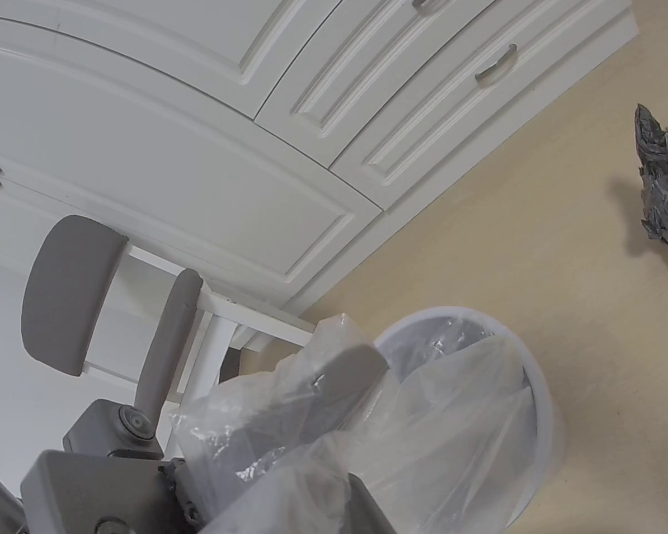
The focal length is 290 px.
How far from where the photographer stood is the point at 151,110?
489 mm

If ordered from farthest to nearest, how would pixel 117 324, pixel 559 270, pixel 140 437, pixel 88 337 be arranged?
pixel 117 324 > pixel 88 337 > pixel 559 270 > pixel 140 437

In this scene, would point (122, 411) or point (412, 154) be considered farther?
point (412, 154)

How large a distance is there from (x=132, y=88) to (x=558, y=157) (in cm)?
81.3

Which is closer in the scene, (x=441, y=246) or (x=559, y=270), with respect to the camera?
(x=559, y=270)

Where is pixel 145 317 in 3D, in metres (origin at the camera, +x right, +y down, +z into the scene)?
(-0.675, 0.159, 0.909)

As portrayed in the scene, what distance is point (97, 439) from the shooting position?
2.83 inches

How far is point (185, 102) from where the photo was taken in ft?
1.619

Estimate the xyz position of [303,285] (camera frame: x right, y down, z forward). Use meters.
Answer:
(-0.092, 0.055, 0.883)

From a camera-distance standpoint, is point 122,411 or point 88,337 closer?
point 122,411

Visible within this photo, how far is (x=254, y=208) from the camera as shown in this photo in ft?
2.236

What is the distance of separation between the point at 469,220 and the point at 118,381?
0.944 meters

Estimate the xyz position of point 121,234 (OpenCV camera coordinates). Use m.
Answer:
(-0.556, -0.109, 0.664)

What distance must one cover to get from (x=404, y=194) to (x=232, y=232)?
43.5 cm

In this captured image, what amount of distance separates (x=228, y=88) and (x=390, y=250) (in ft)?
1.732

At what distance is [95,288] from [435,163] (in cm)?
83.9

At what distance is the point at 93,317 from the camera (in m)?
0.571

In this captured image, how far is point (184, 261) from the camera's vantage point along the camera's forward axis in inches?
30.13

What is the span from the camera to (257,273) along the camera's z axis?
82.9 centimetres

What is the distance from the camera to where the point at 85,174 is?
53.8 cm

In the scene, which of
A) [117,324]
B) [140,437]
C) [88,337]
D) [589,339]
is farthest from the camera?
[117,324]

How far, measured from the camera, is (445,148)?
2.009 ft

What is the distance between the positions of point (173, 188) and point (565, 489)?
892mm
